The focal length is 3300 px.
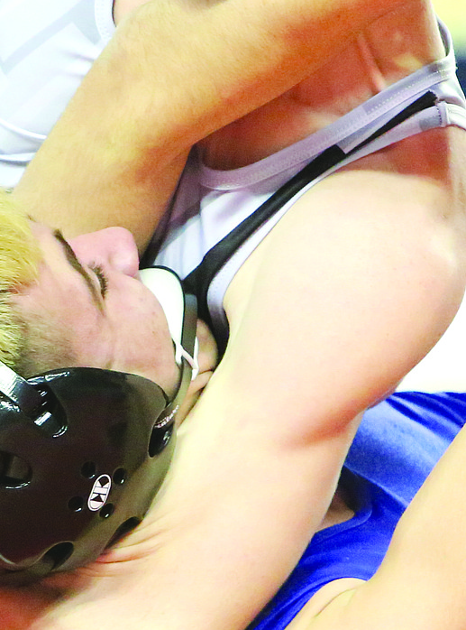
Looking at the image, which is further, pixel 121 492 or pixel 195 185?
pixel 195 185

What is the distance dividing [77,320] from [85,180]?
383mm

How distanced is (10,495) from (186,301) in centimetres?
64

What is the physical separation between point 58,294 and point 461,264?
542 mm

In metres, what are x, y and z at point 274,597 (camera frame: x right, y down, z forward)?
(0.04, 0.30, 3.52)

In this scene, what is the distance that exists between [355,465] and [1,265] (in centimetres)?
86

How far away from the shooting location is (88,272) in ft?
11.7

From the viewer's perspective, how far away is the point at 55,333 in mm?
3382

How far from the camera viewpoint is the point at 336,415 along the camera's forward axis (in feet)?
11.3

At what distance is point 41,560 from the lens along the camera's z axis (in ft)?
10.8

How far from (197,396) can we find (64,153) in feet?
1.05

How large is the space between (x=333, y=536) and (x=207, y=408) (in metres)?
0.25

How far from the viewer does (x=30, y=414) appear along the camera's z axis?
3222 millimetres

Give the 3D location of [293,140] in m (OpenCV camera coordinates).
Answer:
(0.07, -0.20, 3.87)

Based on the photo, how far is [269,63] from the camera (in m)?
3.47

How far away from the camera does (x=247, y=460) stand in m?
3.46

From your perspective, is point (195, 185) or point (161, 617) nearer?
point (161, 617)

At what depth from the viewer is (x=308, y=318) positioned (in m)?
3.48

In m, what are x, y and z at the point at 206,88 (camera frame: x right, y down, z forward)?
(-0.03, -0.24, 3.55)

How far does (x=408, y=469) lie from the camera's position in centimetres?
419
